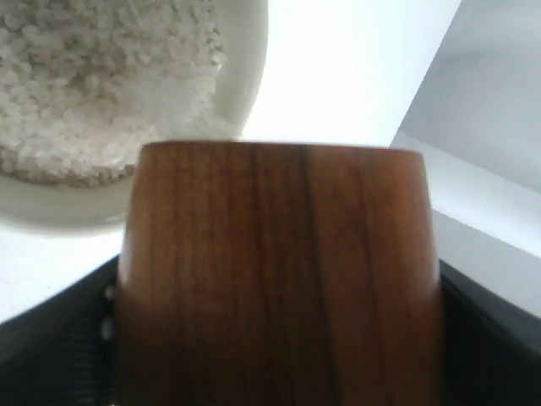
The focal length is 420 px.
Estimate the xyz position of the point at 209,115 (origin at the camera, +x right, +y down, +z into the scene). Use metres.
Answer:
(-0.026, -0.030, 0.178)

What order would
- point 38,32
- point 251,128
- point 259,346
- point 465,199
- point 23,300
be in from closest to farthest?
point 259,346
point 38,32
point 23,300
point 251,128
point 465,199

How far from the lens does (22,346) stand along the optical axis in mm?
70

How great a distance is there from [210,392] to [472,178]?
46.7 cm

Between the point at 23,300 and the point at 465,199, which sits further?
the point at 465,199

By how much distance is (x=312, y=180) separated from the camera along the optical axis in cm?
8.0

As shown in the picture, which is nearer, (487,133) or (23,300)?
(23,300)

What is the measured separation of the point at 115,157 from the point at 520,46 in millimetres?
522

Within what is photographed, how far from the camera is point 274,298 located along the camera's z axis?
0.075 meters

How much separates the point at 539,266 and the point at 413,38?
0.277m

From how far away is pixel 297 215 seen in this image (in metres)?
0.078

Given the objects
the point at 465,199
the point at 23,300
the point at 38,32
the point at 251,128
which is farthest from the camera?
the point at 465,199

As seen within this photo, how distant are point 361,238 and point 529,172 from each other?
1.521ft

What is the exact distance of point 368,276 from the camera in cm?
7.9

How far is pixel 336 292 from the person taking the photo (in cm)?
7.6

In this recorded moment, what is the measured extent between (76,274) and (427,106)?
0.475 m

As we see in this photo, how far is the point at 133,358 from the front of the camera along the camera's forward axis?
80 millimetres

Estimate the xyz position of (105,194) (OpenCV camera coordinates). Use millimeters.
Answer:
(-61, 3, 156)

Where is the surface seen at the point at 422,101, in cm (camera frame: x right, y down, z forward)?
(19.9, -10.9, 54.6)

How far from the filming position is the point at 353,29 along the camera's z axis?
0.305 metres

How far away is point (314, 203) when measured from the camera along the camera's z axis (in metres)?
0.079

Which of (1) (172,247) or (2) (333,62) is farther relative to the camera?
(2) (333,62)
